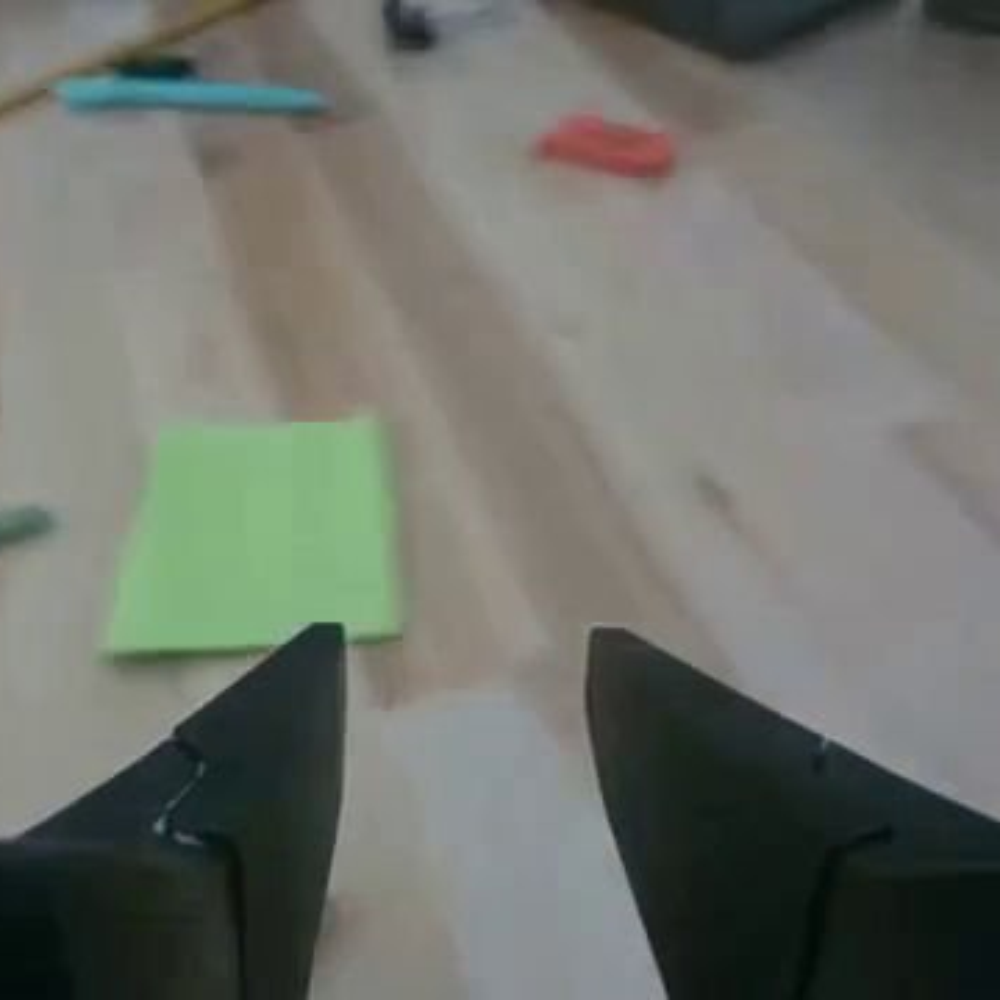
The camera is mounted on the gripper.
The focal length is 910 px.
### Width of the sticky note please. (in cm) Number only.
7.5

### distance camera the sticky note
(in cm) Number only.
24.7

